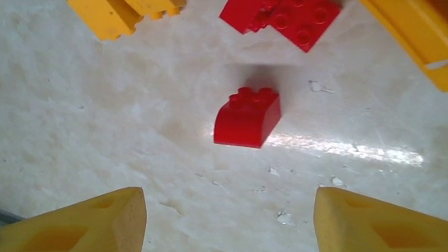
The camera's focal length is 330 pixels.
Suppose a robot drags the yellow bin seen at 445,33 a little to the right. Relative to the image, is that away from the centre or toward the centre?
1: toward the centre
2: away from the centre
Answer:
2
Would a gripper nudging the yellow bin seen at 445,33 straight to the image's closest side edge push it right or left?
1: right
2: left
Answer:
1
